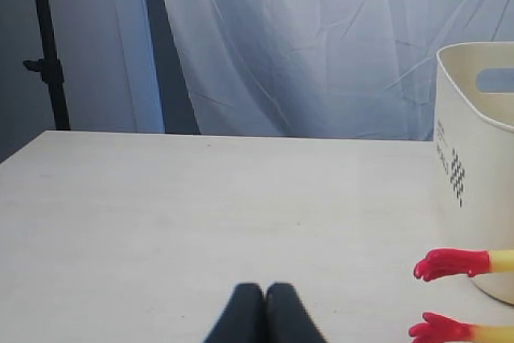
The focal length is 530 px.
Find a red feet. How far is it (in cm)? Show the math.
Position in the image: (438, 329)
Endpoints: (408, 332), (467, 323)
Span in the image = √((467 − 408)² + (332 − 323)²) = 60 px
Actual span ≈ 4.0 cm
Distance from the camera = focal length × actual span / span in the image = 530 × 4.0 / 60 = 35.3 cm
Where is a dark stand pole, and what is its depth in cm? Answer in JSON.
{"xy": [47, 67], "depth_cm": 80.6}
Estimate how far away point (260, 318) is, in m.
0.098
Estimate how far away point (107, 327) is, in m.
0.399
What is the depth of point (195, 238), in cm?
49.7
